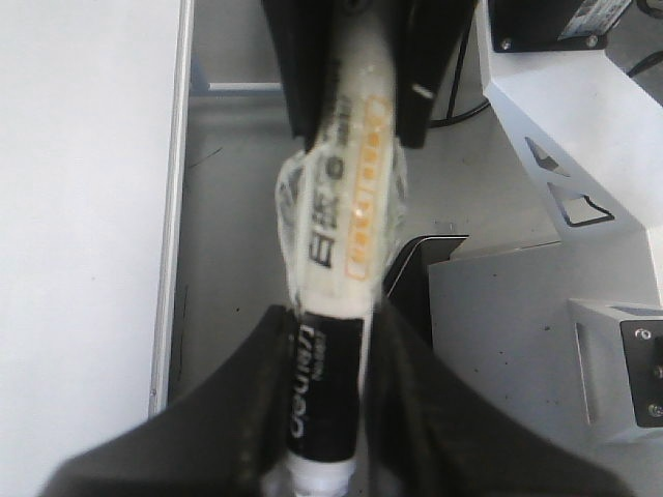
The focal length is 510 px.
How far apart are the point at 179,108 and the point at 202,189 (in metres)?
0.724

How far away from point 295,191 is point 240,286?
106.2 cm

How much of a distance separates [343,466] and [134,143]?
0.405 metres

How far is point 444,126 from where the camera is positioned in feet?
4.161

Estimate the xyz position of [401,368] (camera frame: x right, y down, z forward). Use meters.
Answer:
(0.012, 0.025, 0.089)

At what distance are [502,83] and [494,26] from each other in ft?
0.153

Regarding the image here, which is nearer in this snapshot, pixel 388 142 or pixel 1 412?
pixel 388 142

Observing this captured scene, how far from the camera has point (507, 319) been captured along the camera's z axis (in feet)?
2.263

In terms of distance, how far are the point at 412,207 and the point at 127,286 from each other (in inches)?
34.09

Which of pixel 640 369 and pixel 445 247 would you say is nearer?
pixel 640 369

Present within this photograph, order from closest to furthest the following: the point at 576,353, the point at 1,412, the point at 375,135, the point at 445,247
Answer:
the point at 375,135 < the point at 1,412 < the point at 576,353 < the point at 445,247

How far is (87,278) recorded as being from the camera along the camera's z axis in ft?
1.290

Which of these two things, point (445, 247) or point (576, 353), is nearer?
point (576, 353)

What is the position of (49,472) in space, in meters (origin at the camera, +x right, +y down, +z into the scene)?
(-0.192, 0.168, 0.347)

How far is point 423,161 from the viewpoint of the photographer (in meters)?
1.241

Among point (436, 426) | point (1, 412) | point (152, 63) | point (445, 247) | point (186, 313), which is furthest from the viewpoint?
point (186, 313)

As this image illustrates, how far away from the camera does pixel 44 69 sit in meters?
0.385

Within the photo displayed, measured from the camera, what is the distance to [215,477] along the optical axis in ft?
0.181

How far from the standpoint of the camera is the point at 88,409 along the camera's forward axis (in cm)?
37.9

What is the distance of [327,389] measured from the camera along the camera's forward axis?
10.2cm

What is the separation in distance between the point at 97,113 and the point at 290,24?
39.0 centimetres

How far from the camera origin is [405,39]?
0.089m

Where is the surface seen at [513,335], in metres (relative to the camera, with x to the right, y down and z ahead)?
(0.238, 0.145, 0.671)
